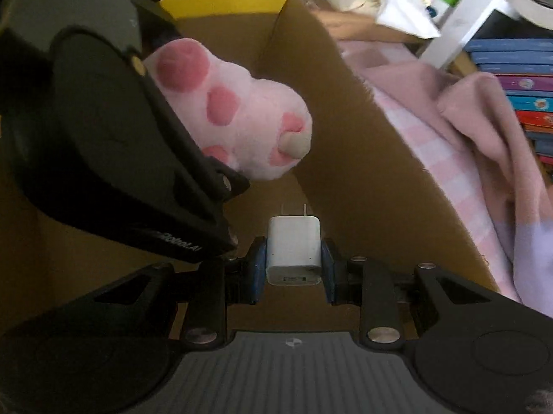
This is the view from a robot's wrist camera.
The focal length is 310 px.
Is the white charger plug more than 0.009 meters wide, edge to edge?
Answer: Yes.
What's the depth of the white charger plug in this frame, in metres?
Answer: Around 0.125 meters.
